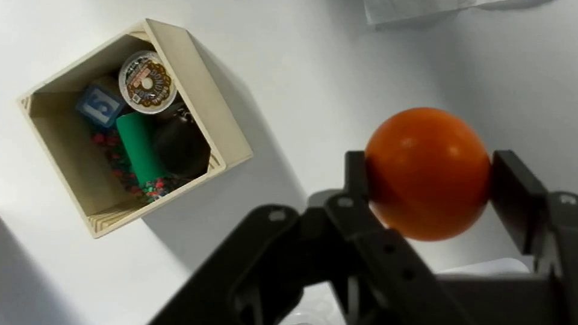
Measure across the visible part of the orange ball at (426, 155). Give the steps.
Actual size ~ 4.8 cm
Edges: (420, 107), (437, 239)
Apparent size = sqrt((437 - 420)**2 + (239 - 107)**2) = 133 px
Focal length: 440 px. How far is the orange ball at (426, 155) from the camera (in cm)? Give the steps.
Depth = focal length * actual size / apparent size = 440 * 4.8 / 133 = 15.9 cm
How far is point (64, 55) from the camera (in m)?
0.414
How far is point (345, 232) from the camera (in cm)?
10.9
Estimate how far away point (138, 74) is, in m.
0.351
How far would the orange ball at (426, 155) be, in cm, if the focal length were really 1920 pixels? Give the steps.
Depth = focal length * actual size / apparent size = 1920 * 4.8 / 133 = 69.3 cm
